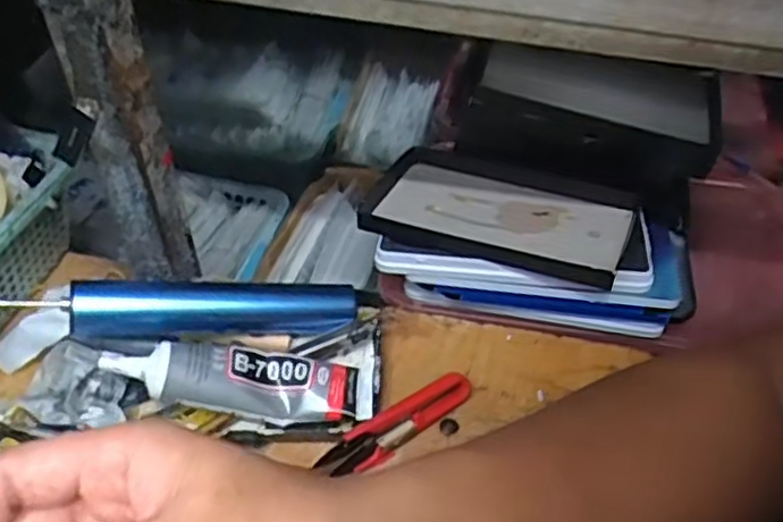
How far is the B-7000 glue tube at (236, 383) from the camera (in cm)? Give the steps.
Edge pixels: (97, 358), (373, 403)
True size ≈ 15.0 cm
Apparent size = √((373 − 97)² + (403 − 358)²) = 280 px
Focal length ≈ 750 px
Distance from the camera = focal length × true size ÷ apparent size = 750 × 15.0 ÷ 280 = 40.2 cm
